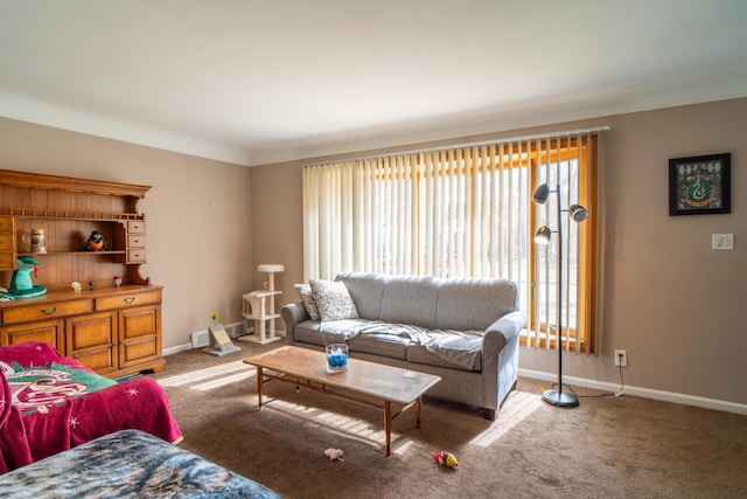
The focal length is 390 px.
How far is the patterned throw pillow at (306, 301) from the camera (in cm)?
397.7
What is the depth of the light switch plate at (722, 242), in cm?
296.2
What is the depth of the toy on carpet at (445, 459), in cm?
228.3
